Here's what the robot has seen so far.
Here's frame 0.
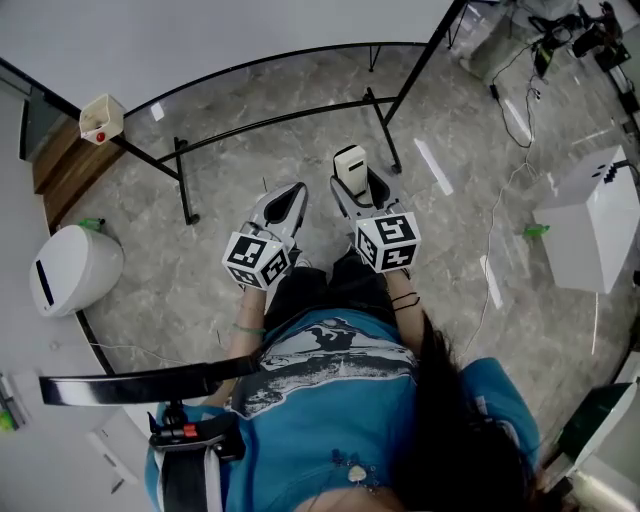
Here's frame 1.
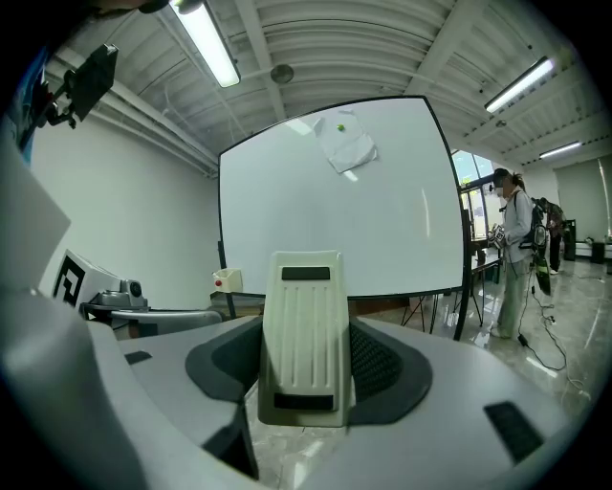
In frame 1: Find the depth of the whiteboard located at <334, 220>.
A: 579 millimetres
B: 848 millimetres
A
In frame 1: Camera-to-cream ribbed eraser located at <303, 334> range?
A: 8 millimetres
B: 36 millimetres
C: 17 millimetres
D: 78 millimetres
D
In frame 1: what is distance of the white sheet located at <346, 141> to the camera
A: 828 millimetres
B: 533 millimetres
B
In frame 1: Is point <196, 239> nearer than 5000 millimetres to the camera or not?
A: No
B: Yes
B
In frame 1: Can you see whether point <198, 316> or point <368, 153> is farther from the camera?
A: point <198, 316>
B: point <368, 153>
B
